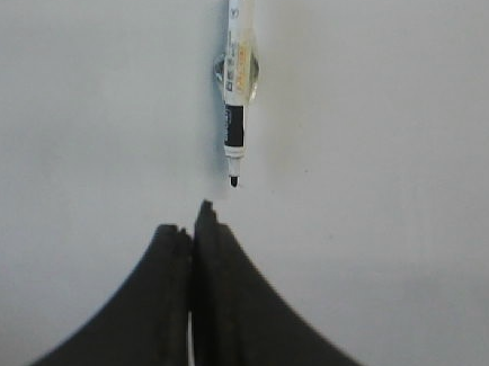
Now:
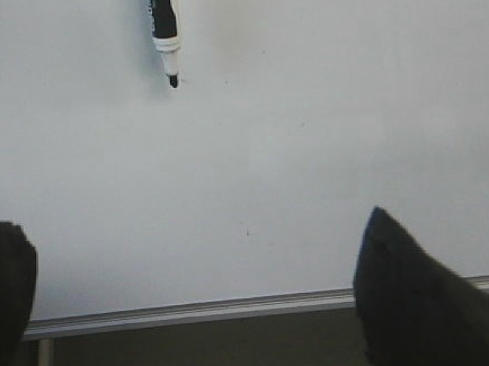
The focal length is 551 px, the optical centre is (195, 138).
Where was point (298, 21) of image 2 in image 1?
[334, 151]
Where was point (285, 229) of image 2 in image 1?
hidden
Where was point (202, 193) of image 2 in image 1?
hidden
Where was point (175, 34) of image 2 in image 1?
[241, 145]
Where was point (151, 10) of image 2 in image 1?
[227, 125]
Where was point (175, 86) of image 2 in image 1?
[234, 185]
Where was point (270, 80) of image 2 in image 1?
[308, 194]
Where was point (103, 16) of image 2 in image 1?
[187, 126]
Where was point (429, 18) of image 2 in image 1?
[437, 164]
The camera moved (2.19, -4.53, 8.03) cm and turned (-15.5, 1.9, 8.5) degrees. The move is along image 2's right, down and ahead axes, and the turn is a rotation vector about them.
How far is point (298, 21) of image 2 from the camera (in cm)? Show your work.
Match in image 1: (334, 151)
Lens distortion: small
Without the rotation = (334, 151) rotated by (15.5, -1.9, -8.5) degrees = (308, -20)
Parallax in y = -20 − 21 = -41 px
Pixels from centre = -20 − 138 = -158 px
Depth = (focal length × move down − pixels from centre × move ahead) / parallax = (551 × (-4.53) − (-158) × 8.03) / (-41) = (-2496.03 − (-1268.74)) / (-41) = -1227.29 / (-41) = 29.9 cm
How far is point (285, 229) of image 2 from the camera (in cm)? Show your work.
Match in image 1: hidden, so can't triangulate
Depth by eye ≈ 36.9 cm
